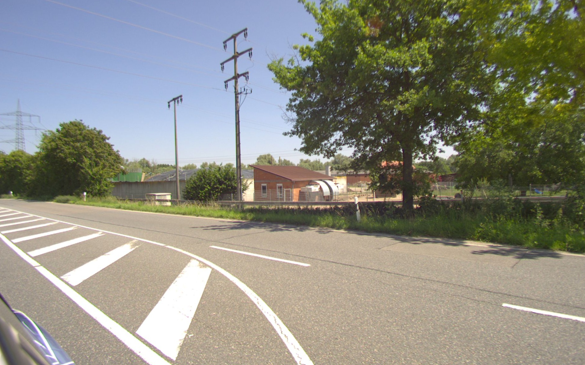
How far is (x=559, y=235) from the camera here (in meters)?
7.21

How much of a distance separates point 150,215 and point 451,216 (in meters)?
14.6

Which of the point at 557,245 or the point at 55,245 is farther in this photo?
the point at 55,245

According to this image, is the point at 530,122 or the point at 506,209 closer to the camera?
the point at 506,209

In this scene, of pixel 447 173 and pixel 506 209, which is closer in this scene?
pixel 506 209

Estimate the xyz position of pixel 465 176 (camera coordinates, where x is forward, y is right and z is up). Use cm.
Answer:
(3913, 2159, 70)

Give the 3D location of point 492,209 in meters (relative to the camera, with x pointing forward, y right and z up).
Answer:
(9.27, 5.90, -0.79)

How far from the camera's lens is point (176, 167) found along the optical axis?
36305 mm

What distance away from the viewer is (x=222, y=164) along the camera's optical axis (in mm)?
32248

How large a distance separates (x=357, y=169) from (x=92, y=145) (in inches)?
1247

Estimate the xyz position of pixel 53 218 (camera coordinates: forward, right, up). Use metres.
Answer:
(16.32, -12.62, -1.87)

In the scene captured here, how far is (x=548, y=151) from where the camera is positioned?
30.4 metres

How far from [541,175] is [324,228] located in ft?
95.3

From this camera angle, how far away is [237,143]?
2954 centimetres

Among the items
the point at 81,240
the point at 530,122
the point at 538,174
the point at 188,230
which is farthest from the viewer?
the point at 538,174

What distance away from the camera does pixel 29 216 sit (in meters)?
18.6

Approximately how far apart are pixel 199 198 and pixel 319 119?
21.0 m

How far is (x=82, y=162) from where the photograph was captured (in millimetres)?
36852

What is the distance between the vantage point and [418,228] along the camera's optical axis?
8962mm

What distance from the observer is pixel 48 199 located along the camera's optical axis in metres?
33.9

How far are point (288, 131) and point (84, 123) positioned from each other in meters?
33.2

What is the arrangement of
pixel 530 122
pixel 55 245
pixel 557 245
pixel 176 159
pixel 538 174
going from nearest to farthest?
pixel 557 245
pixel 55 245
pixel 530 122
pixel 538 174
pixel 176 159

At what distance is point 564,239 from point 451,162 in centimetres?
3344
